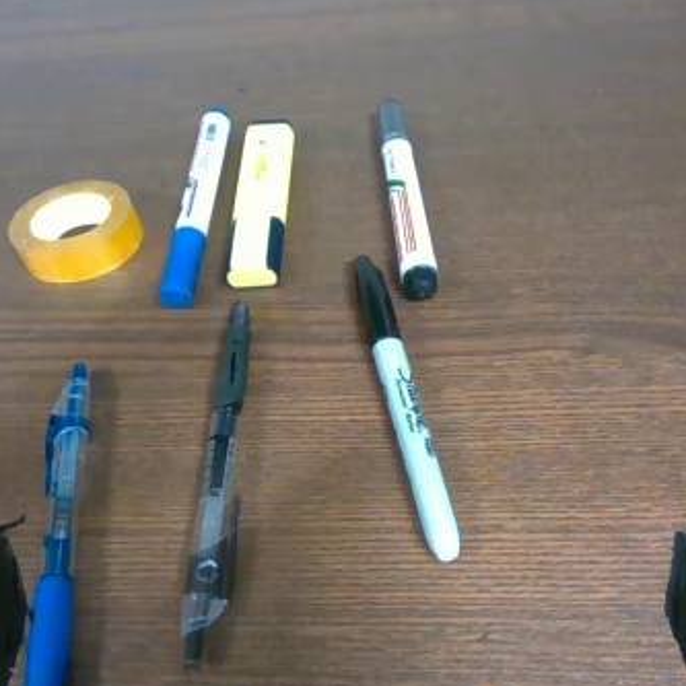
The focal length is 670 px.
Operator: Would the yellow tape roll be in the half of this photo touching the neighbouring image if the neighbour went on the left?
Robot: Yes.
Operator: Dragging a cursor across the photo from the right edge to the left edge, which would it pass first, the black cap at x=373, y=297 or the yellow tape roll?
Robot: The black cap.
